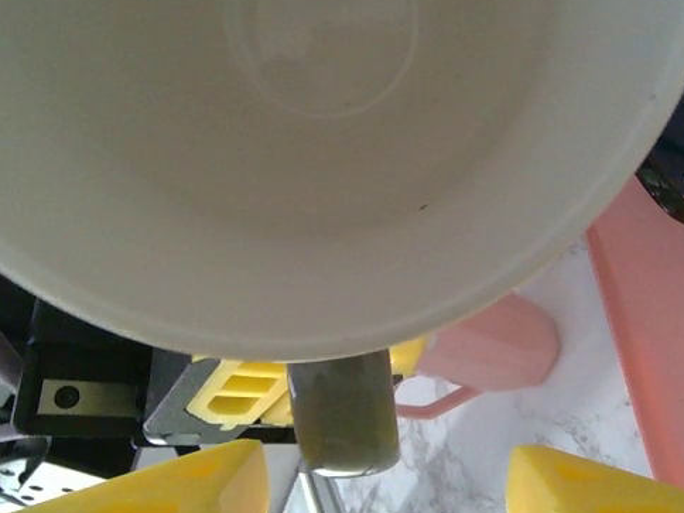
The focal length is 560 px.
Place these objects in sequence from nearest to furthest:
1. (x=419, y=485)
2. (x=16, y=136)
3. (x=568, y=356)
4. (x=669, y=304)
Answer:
(x=16, y=136) < (x=669, y=304) < (x=568, y=356) < (x=419, y=485)

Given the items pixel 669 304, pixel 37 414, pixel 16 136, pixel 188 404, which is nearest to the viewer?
pixel 16 136

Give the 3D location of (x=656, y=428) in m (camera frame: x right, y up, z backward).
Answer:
(0.171, -0.094, -0.289)

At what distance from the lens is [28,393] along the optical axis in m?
0.147

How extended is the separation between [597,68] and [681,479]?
0.287 metres

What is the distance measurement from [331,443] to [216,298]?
29mm

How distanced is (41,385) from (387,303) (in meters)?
0.123

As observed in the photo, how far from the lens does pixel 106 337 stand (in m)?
0.155

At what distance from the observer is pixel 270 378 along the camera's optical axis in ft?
0.388

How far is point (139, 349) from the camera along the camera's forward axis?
15.8 cm

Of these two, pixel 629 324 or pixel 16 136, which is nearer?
pixel 16 136

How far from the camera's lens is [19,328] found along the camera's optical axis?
0.657ft

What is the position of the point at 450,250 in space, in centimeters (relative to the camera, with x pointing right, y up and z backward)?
(1.3, 0.1, -6.5)

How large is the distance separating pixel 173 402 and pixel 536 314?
0.325 metres

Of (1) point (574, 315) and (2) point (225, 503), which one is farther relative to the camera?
(1) point (574, 315)

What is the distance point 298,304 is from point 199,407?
0.072 metres

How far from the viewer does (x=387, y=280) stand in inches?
2.58

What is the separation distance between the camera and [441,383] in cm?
52.0

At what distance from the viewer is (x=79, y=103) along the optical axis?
3.08 inches

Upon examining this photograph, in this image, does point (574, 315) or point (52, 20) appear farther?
point (574, 315)

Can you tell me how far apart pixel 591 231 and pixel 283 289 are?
1.225 feet

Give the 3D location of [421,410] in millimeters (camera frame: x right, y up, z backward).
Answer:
(60, -116, -414)

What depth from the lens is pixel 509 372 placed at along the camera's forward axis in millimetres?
381
